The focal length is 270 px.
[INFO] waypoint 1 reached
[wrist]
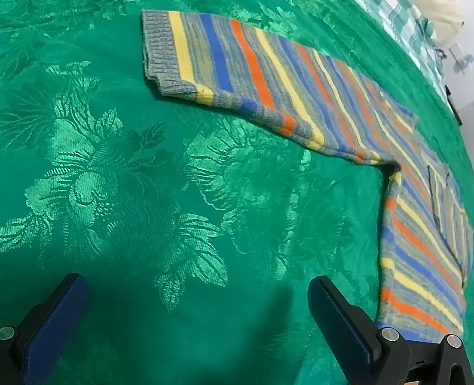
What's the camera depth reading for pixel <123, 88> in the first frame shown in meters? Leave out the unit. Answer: 0.130
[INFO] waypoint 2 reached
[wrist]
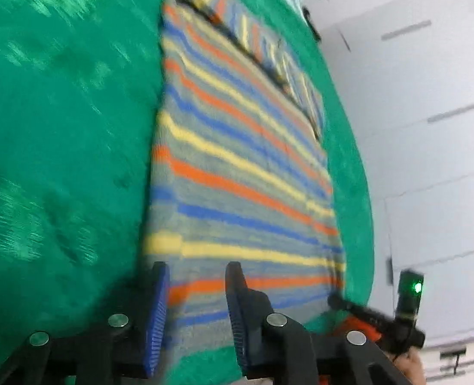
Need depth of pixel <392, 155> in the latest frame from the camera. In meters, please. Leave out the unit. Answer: 1.354
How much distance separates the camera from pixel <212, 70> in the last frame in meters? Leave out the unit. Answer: 0.260
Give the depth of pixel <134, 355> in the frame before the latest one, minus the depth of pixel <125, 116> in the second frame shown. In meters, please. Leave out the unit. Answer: -0.066
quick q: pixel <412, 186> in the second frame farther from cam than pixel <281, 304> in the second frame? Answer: Yes
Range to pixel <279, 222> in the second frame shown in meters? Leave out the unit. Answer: 0.292
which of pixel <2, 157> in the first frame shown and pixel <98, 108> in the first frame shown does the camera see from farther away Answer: pixel <98, 108> in the first frame shown
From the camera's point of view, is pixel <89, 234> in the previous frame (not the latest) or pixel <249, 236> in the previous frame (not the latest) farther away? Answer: pixel <249, 236> in the previous frame (not the latest)
